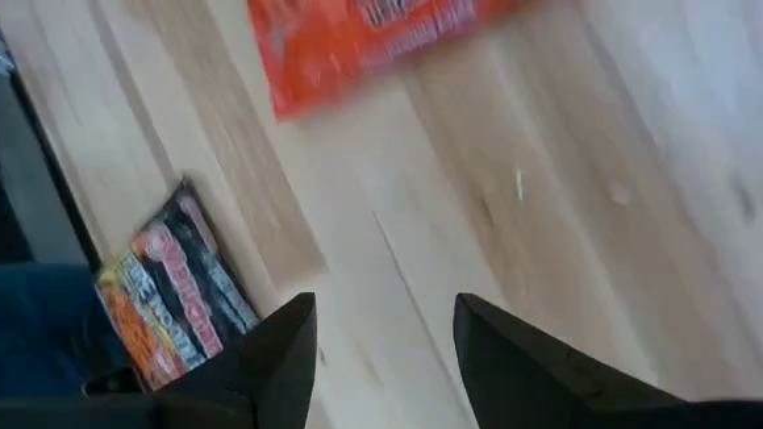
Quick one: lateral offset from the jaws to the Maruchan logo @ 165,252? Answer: 0.134 m to the left
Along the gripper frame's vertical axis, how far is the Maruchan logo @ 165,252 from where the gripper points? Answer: 0.052 m down
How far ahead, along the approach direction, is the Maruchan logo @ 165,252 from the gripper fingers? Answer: 0.170 m
